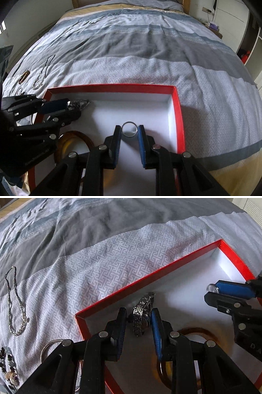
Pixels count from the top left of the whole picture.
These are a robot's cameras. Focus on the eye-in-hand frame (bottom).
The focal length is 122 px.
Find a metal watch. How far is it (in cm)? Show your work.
Location: (142, 315)
Opposite edges: (138, 336), (145, 295)
Size in pixels = √((145 - 138)² + (336 - 295)²) = 42 px
True size ≈ 4.4 cm
Depth = focal length × true size / size in pixels = 122 × 4.4 / 42 = 12.8 cm
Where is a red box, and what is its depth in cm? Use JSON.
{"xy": [155, 275], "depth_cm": 11.4}
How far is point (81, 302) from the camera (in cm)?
13.3
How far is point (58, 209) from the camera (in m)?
0.284
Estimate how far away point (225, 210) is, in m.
0.261
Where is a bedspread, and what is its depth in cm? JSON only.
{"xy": [116, 256], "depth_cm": 16.5}
